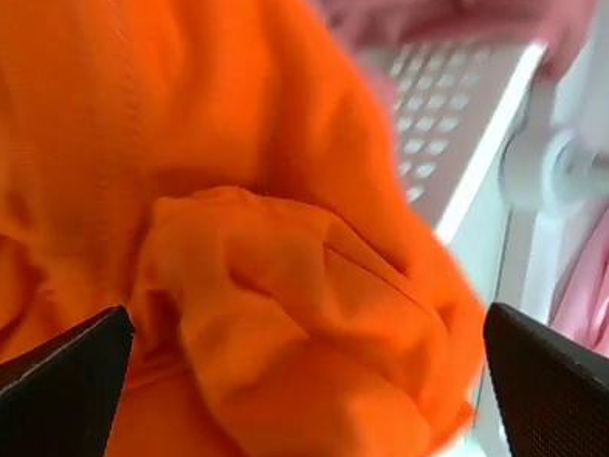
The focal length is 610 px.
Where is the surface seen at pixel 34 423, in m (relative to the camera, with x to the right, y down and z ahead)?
(-0.044, 0.032, 0.097)

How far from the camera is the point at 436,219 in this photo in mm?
237

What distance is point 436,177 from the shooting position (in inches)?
9.74

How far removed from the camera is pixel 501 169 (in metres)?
0.374

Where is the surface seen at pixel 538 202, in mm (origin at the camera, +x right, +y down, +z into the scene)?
(141, -16, 362)

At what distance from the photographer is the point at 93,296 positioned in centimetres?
16.3

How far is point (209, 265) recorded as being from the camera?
15.3 centimetres

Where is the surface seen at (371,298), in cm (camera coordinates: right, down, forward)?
(1.8, 1.9, 16.1)

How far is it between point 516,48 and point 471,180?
0.205 feet

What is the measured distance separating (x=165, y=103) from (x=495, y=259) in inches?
10.92

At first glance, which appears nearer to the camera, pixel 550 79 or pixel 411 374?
pixel 411 374

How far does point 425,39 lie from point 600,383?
0.217m

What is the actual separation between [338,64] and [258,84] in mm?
22

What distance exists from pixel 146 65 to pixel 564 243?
0.344m

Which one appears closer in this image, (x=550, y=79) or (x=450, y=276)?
(x=450, y=276)

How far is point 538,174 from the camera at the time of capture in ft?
1.172

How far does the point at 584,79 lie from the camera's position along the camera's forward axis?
38.3cm

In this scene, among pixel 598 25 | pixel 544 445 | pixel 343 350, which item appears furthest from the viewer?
pixel 598 25

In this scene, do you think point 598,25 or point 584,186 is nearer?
point 584,186

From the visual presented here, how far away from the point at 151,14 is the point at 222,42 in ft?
0.060

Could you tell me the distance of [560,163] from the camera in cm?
35.7

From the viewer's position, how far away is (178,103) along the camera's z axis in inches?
6.02

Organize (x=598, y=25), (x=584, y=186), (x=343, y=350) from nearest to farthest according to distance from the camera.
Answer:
(x=343, y=350)
(x=584, y=186)
(x=598, y=25)
